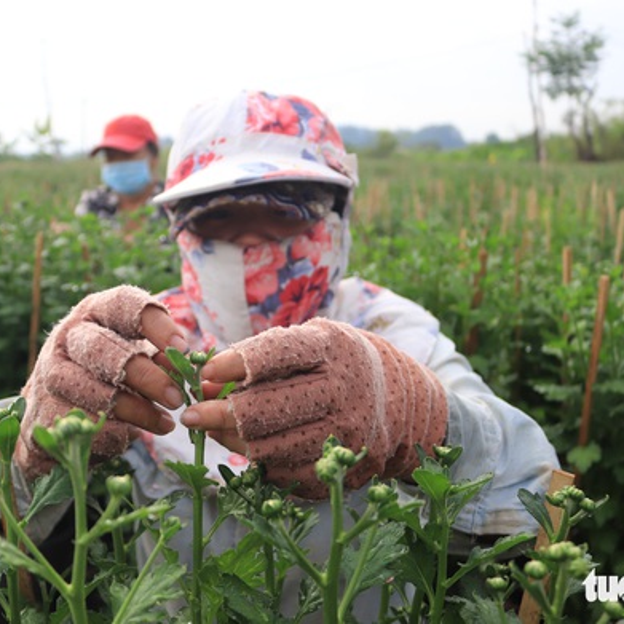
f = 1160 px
Question: If you measured from the camera, would the face covering scarf at column 262, row 280 or the red cap be closer?
Answer: The face covering scarf

Question: If you measured from the camera, would the pink speckled glove at column 334, row 402 or pixel column 621, row 342 be closer?
Answer: The pink speckled glove at column 334, row 402

Question: If you measured from the camera, would the floral bucket hat or pixel column 497, row 452 be closer?
Answer: Pixel column 497, row 452

Question: At what distance from the camera does pixel column 200, row 219 appear? I need it in inches.
Answer: 45.4 inches

Question: What's the z-distance of pixel column 256, row 144 from the camera? I need it in inches.
Answer: 45.7 inches

Question: need distance the pink speckled glove at column 334, row 402 to the floral bucket hat at column 254, row 147
I need it in inches.
Answer: 16.1 inches

Question: How far is the red cap at column 126, row 134 away from the face covering scarf at column 262, row 280? I need it in inches.
Answer: 85.5 inches

